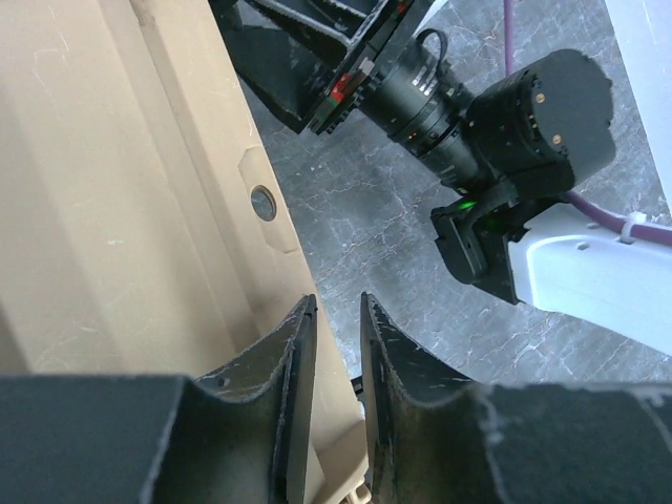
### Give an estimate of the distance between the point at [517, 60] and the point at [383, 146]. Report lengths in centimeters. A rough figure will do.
18 centimetres

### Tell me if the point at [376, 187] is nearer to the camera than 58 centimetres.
Yes

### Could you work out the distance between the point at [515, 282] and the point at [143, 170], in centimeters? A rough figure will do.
23 centimetres

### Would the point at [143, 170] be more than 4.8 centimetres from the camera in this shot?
Yes

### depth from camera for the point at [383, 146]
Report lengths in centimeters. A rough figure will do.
38 centimetres

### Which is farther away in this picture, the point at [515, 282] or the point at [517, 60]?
The point at [517, 60]

